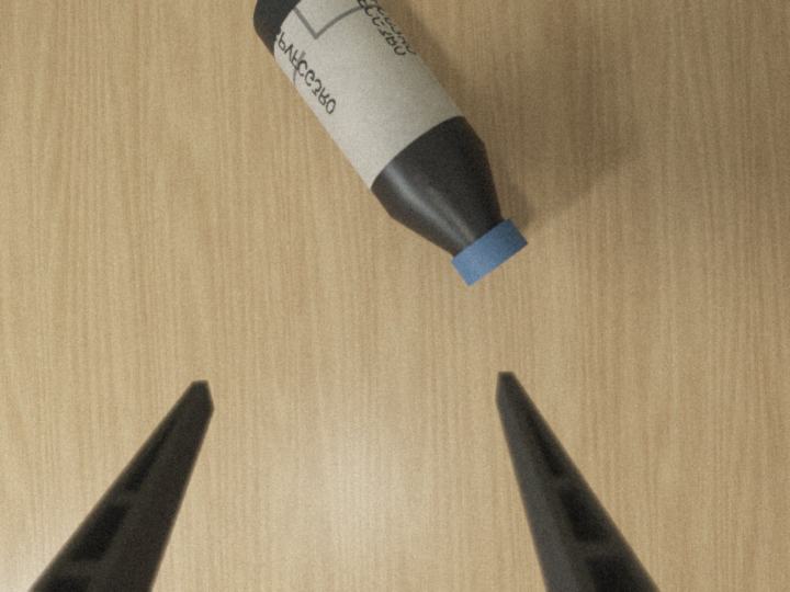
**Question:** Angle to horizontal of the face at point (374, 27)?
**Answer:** About 33°.

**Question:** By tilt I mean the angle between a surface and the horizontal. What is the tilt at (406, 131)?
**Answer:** About 2°.

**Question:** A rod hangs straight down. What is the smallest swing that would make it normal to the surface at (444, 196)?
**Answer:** About 24°.

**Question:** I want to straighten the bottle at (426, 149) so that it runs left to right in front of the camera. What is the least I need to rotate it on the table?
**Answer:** About 54°.

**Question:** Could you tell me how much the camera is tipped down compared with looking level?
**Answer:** About 85°.

